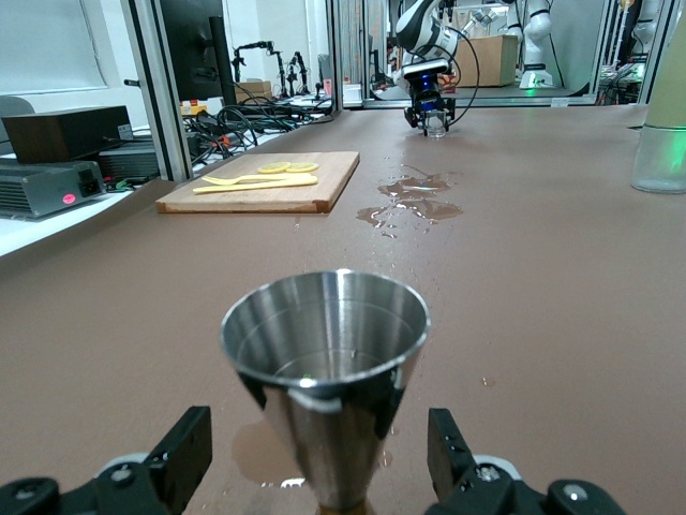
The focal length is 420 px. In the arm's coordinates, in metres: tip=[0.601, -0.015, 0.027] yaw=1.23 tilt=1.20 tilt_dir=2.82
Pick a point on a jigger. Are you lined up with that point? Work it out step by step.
Jigger: pixel (323, 346)
Spot straight below the gripper: (329, 487)
Error right in the image ~ 0.008 m
Error up in the image ~ -0.026 m (measured in the arm's xy plane; from this camera angle, the point appears above the landing spot)
Image right, in the arm's axes = (cos(yaw), sin(yaw)) = (cos(1.23), sin(1.23)) = (0.334, 0.942)
Image up, in the arm's axes = (-sin(yaw), cos(yaw)) = (-0.942, 0.334)
Move = error right * image right + error up * image up = 0.008 * (0.334, 0.942) + (-0.026) * (-0.942, 0.334) = (0.027, -0.001) m
New position = tip + move = (0.601, -0.015) + (0.027, -0.001) = (0.628, -0.016) m
Distance to move = sqrt(0.027**2 + (-0.001)**2) = 0.027 m
Lined up (within 0.02 m)? 0.027 >= 0.02, so no
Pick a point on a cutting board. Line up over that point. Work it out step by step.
Cutting board: pixel (317, 197)
Spot straight below the gripper: (329, 487)
Error right in the image ~ -0.028 m
Error up in the image ~ 0.395 m
Image right, in the arm's axes = (cos(yaw), sin(yaw)) = (cos(1.23), sin(1.23)) = (0.334, 0.942)
Image up, in the arm's axes = (-sin(yaw), cos(yaw)) = (-0.942, 0.334)
Move = error right * image right + error up * image up = -0.028 * (0.334, 0.942) + 0.395 * (-0.942, 0.334) = (-0.381, 0.106) m
New position = tip + move = (0.601, -0.015) + (-0.381, 0.106) = (0.220, 0.091) m
Distance to move = sqrt((-0.381)**2 + 0.106**2) = 0.395 m
Lined up already (within 0.02 m)? 0.395 >= 0.02, so no
